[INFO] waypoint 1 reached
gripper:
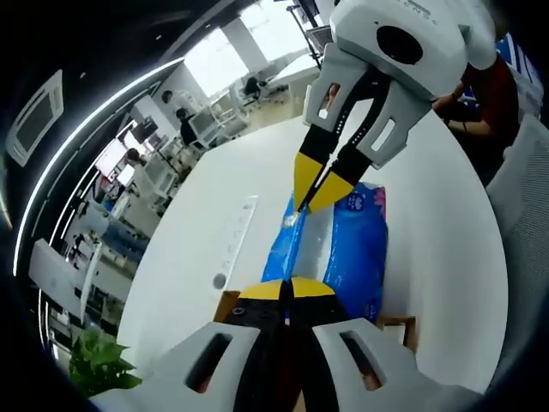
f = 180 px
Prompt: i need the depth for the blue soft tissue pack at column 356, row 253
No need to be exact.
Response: Looks like 116 millimeters.

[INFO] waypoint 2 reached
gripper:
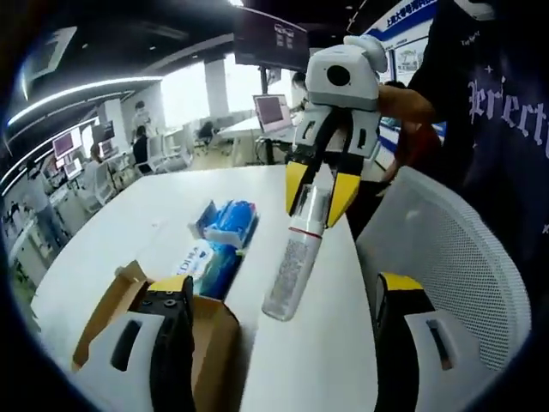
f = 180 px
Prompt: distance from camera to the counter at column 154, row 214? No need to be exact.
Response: The camera is 549 millimeters from the counter at column 154, row 214.

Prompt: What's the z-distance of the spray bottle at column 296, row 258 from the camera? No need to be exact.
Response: Roughly 135 millimeters.

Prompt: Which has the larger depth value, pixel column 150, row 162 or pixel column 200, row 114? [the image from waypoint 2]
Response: Pixel column 200, row 114 lies farther out.

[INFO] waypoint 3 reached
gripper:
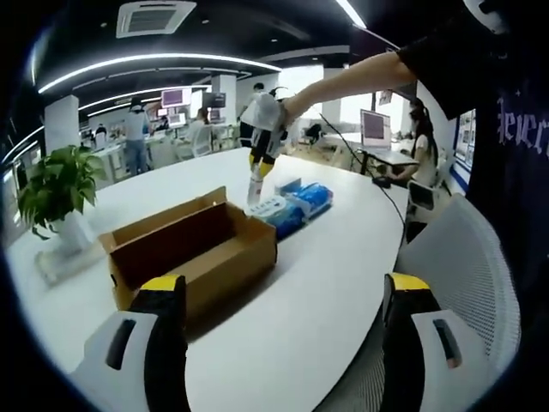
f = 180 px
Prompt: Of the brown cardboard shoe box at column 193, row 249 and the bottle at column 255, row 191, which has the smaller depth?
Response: The brown cardboard shoe box is closest.

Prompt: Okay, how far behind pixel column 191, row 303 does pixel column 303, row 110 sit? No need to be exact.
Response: That's about 166 millimeters.

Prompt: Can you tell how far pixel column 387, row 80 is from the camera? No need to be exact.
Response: Close to 257 millimeters.

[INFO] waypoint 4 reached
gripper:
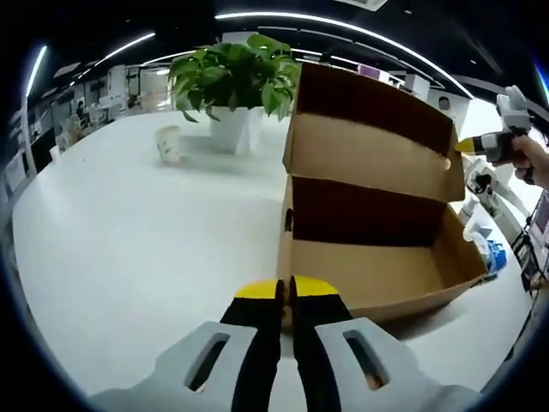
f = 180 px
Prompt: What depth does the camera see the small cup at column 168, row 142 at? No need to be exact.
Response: I'd estimate 355 millimeters.

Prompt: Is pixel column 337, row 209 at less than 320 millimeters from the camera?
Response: yes

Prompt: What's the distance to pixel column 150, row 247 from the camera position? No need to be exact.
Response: Maybe 200 millimeters.

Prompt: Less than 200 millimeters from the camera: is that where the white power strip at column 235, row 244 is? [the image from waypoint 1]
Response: no

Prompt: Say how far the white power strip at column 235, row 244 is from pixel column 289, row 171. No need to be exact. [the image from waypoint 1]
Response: Approximately 251 millimeters.

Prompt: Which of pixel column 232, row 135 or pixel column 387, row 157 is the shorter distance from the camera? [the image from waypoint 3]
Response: Pretty sure it's pixel column 387, row 157.

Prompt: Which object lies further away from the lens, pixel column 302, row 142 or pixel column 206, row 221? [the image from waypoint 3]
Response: That's pixel column 302, row 142.

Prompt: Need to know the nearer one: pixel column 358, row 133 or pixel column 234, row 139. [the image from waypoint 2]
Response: The closer one is pixel column 358, row 133.

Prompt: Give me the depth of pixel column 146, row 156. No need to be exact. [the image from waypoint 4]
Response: 408 millimeters from the camera.

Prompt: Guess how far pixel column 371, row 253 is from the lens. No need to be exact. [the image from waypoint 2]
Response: I'd estimate 334 millimeters.

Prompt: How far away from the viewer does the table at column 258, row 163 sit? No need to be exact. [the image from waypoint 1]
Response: The table at column 258, row 163 sits about 630 millimeters away.

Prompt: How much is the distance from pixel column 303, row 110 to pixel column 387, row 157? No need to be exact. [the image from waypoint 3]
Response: They're about 732 millimeters apart.

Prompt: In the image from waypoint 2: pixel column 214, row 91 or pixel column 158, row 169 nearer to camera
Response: Should be pixel column 158, row 169.

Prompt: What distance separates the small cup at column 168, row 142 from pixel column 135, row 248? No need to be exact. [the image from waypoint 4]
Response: About 270 millimeters apart.

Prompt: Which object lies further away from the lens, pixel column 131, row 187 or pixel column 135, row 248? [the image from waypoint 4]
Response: Pixel column 131, row 187.

